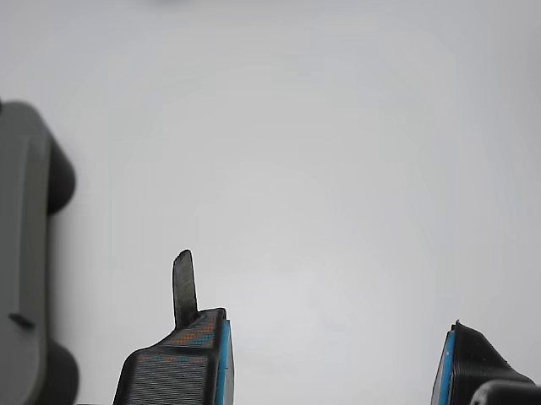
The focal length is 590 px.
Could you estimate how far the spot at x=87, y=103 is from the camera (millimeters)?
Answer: roughly 347 millimeters
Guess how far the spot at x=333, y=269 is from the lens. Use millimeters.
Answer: roughly 296 millimeters
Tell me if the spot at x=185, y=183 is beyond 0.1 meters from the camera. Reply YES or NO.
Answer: YES
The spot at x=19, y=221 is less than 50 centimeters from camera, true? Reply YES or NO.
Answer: YES
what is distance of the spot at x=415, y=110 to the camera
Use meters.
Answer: roughly 0.334 meters
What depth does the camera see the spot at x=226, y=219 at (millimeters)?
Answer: roughly 310 millimeters
